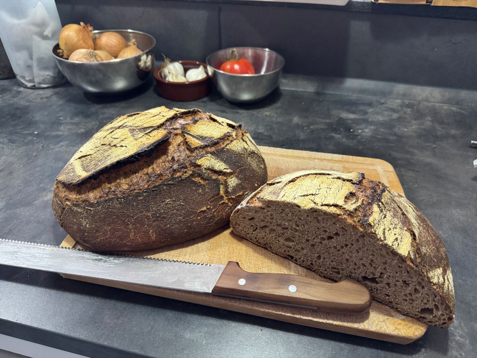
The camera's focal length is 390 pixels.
- camera range to the half loaf of bread @ (354, 237): 0.427 m
- the terracotta bowl @ (184, 87) / the half loaf of bread @ (354, 237) distance: 0.496 m
- the small stainless steel bowl @ (111, 68) z-depth: 0.731 m
- depth reading for the spot at (294, 101): 0.814 m
- depth reading for the red tomato @ (237, 66): 0.744 m
- dist the red tomato @ (237, 66) to the small stainless steel bowl @ (111, 68): 0.239 m
- depth to the terracotta bowl @ (184, 87): 0.782 m
- est. distance the spot at (93, 265) to the spot at (17, 166): 0.287 m
